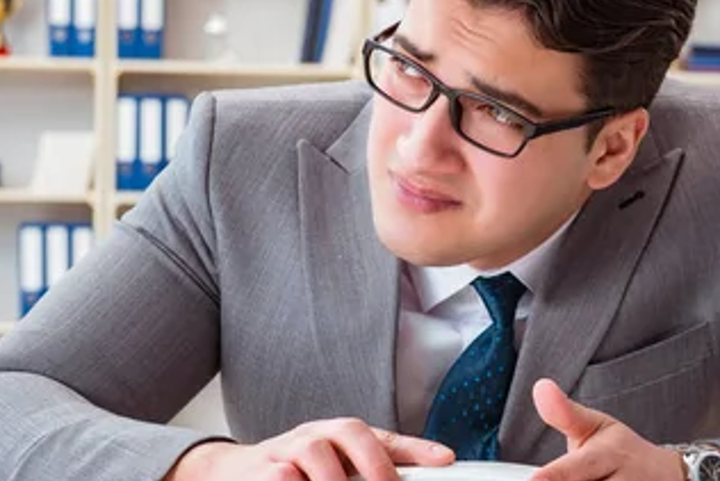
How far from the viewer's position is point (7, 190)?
532cm

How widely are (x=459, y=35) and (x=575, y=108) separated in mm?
137

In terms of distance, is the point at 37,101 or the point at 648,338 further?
the point at 37,101

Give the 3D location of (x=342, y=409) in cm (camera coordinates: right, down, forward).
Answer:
(-2, 17, 182)

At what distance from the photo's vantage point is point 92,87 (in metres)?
5.56

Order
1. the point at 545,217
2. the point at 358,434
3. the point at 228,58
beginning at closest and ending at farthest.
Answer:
the point at 358,434 → the point at 545,217 → the point at 228,58

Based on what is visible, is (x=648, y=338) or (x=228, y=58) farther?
(x=228, y=58)

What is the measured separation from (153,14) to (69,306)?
3662 mm

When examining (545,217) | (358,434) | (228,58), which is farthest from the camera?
(228,58)

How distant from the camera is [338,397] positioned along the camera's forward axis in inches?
71.5

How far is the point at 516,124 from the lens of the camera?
5.30ft

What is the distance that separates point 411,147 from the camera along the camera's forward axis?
161 cm

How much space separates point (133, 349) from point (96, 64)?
3.62 meters

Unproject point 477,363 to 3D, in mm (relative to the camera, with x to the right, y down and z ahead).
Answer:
(116, 122, 1765)

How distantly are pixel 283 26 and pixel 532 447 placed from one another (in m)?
3.97

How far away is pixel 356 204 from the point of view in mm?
1823

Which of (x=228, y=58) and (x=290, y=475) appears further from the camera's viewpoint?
(x=228, y=58)

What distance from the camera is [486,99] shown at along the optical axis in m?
1.59

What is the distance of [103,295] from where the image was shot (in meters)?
1.78

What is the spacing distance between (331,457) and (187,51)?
4.34 meters

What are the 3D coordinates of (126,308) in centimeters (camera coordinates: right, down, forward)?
(-23, 7, 178)

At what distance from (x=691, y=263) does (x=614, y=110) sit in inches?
8.1

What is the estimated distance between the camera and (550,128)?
1628 millimetres
